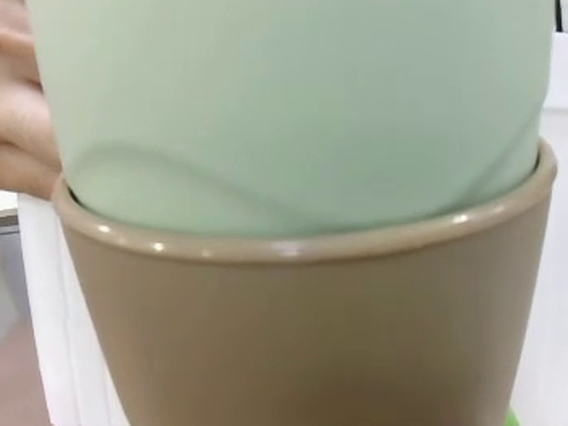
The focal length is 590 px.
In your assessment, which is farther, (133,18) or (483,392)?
(483,392)

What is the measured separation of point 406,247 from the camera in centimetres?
6.6

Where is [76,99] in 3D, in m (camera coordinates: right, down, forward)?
(-0.027, -0.015, 0.072)

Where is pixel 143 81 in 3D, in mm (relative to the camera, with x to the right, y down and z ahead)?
(-16, -15, 66)

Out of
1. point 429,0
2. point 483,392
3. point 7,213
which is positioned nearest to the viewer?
point 429,0

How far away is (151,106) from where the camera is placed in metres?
0.067

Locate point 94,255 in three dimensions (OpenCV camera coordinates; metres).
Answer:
(-0.025, 0.006, 0.075)

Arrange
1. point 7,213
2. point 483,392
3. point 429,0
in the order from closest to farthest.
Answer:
point 429,0 < point 483,392 < point 7,213

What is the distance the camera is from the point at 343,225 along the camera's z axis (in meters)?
0.069

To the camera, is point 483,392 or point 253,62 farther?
point 483,392

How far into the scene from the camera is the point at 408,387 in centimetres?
7.6

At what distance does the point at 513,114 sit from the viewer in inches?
2.80

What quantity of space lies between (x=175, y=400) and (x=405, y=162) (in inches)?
1.81

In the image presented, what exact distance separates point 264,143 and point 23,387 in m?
0.513

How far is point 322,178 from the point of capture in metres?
0.067

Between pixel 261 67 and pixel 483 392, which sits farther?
pixel 483 392

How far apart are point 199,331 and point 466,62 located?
46mm

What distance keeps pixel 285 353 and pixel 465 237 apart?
2.6cm

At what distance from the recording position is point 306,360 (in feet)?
0.233

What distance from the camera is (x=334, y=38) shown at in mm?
61

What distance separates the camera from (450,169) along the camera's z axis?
0.227 ft

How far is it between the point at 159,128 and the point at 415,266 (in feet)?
0.112
